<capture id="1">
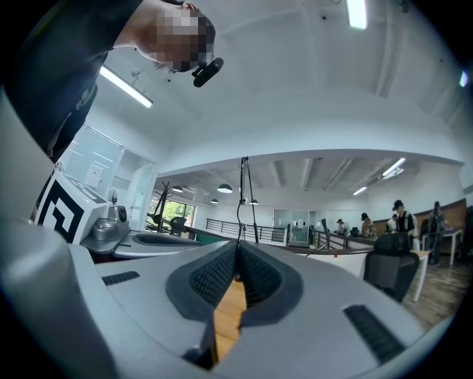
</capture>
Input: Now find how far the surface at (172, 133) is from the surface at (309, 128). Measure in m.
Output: Roughly 3.63m
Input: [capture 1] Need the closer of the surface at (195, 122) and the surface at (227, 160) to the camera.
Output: The surface at (227, 160)
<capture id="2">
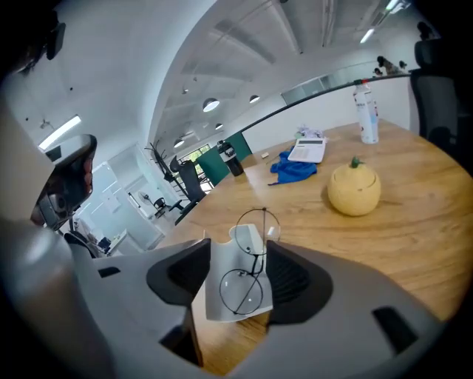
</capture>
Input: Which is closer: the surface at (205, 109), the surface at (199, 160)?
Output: The surface at (199, 160)
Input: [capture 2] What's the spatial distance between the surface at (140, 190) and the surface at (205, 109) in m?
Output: Roughly 3.70m
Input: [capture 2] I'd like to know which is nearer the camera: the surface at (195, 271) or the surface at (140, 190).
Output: The surface at (195, 271)
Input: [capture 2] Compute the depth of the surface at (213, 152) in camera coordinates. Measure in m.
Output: Roughly 1.11m
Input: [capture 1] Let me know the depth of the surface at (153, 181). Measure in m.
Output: Roughly 2.59m
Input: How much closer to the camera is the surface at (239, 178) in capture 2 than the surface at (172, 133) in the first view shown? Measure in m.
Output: 2.42m
